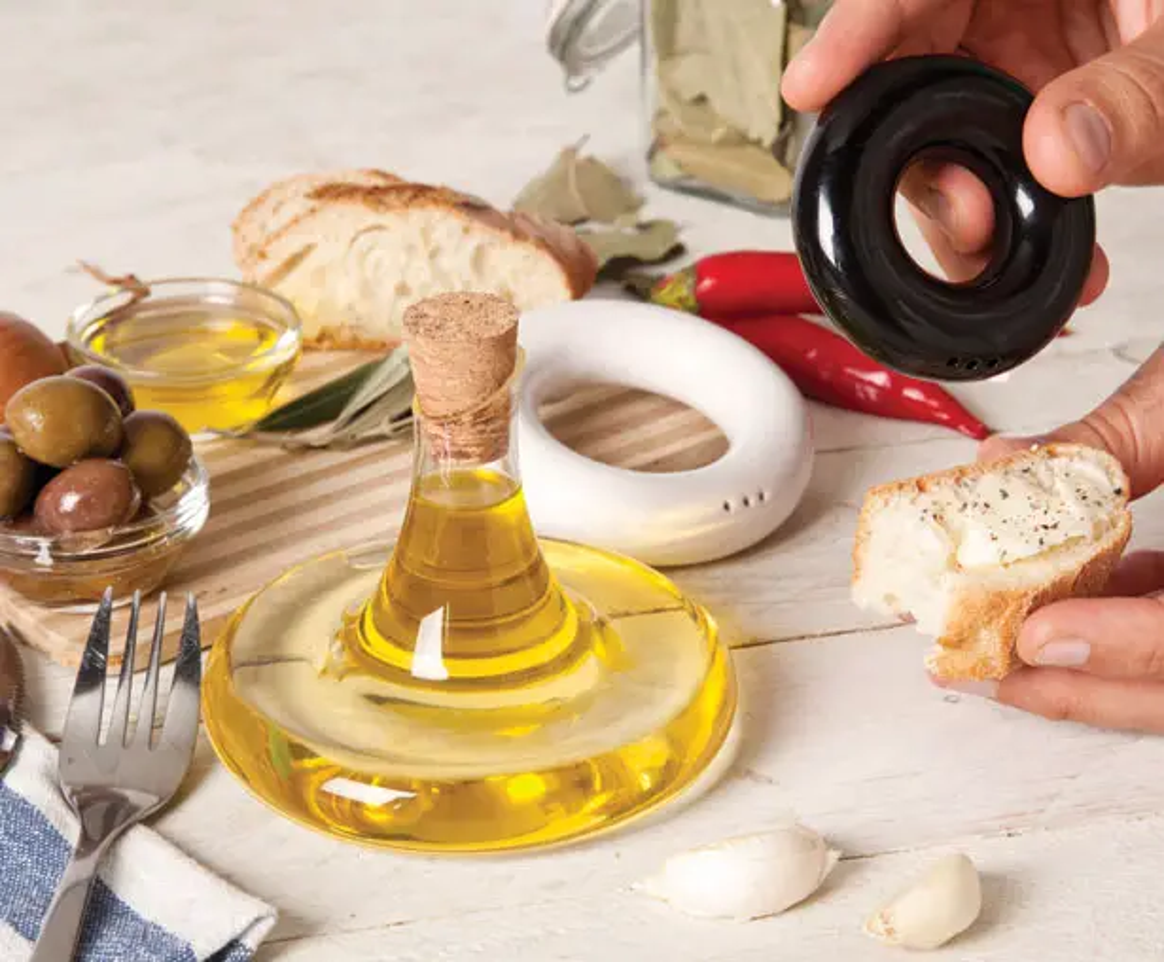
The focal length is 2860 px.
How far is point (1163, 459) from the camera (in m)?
0.677
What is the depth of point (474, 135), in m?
1.000
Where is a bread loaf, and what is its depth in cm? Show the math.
Position in the image: (396, 254)
Endpoints: (233, 247), (597, 266)
Size in the image = √((597 − 233)² + (266 − 247)²) = 364 px
Actual size ≈ 10.3 cm
Depth = focal length × actual size / size in the image = 2860 × 10.3 / 364 = 80.9 cm
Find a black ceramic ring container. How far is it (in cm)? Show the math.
Position in the image: (879, 254)
Endpoints: (867, 72), (1000, 372)
Size in the image = √((1000 − 867)² + (372 − 72)²) = 328 px
Actual size ≈ 6.9 cm
Depth = focal length × actual size / size in the image = 2860 × 6.9 / 328 = 60.2 cm
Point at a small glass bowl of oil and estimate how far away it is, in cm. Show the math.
Position in the image: (194, 347)
Endpoints: (69, 330), (296, 362)
Size in the image = √((296 − 69)² + (362 − 330)²) = 229 px
Actual size ≈ 6.3 cm
Depth = focal length × actual size / size in the image = 2860 × 6.3 / 229 = 78.7 cm
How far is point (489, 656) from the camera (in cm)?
63.2
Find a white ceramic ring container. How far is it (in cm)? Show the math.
Position in the image: (686, 379)
Endpoints: (527, 360), (795, 504)
Size in the image = √((795 − 527)² + (504 − 360)²) = 304 px
Actual size ≈ 7.7 cm
Depth = focal length × actual size / size in the image = 2860 × 7.7 / 304 = 72.4 cm
